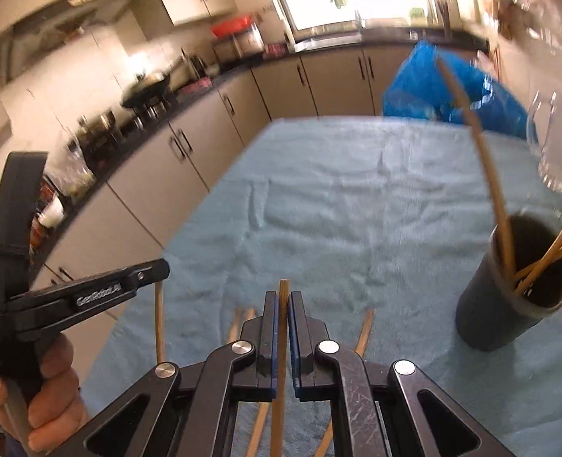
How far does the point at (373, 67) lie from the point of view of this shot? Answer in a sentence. The depth of the point at (373, 67) is 105.5 cm.
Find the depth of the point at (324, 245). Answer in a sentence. By my estimate, the point at (324, 245) is 28.4 cm from the camera.
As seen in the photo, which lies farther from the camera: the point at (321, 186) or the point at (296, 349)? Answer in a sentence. Between the point at (296, 349) and the point at (321, 186), the one that lies farther from the camera is the point at (321, 186).
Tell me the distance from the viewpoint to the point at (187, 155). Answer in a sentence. The range from the camera to the point at (187, 155) is 108.0 cm.
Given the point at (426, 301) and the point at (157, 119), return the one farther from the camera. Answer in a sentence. Given the point at (426, 301) and the point at (157, 119), the farther one from the lens is the point at (157, 119).
